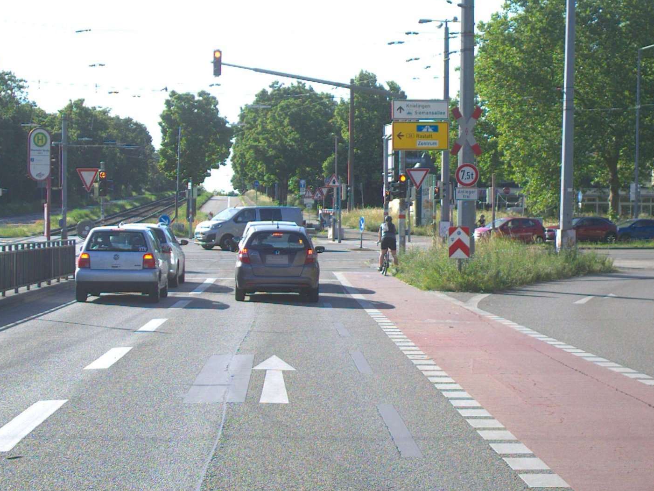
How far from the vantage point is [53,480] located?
956 centimetres

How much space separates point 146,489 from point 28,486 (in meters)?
0.69

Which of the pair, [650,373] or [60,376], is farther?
[650,373]

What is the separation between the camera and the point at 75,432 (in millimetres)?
11728

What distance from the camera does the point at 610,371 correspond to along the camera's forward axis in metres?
17.7

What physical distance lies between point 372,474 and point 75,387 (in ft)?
17.9

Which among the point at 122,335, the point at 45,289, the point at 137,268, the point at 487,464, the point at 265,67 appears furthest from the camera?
the point at 265,67

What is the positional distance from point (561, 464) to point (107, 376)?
21.3 feet

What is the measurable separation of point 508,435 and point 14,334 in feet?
35.9

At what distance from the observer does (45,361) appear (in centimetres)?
1770

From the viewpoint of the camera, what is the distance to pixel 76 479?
31.5ft

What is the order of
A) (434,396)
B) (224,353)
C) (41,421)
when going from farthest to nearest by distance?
1. (224,353)
2. (434,396)
3. (41,421)

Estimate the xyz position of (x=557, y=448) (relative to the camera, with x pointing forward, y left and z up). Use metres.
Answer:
(11.29, -1.62, -1.42)

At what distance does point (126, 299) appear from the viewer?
30643mm

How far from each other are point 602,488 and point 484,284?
28182 mm

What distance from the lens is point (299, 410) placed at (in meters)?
13.4

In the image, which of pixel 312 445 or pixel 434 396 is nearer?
pixel 312 445

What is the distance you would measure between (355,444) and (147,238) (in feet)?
62.8

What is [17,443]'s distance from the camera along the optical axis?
11133 millimetres

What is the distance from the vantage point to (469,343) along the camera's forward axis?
21.6 meters

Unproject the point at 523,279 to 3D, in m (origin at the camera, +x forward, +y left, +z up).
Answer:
(40.07, -4.90, -0.83)

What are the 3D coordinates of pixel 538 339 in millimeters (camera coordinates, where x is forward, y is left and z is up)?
(22527, -2971, -1313)
